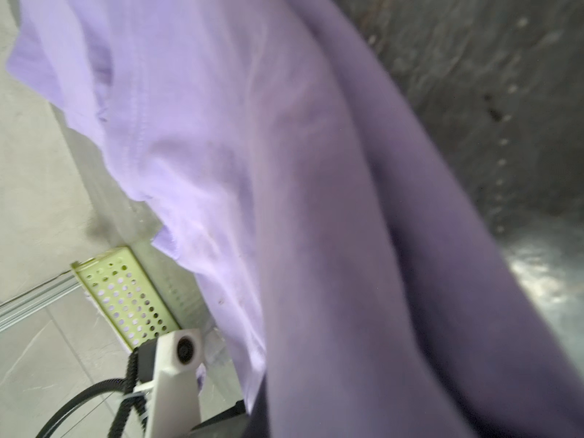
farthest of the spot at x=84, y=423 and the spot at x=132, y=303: The spot at x=84, y=423.
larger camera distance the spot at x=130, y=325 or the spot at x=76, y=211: The spot at x=76, y=211.
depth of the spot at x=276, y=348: 6 cm.
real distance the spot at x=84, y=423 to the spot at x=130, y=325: 30 cm.
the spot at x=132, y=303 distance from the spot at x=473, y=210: 53 cm.
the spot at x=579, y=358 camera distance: 7 cm.
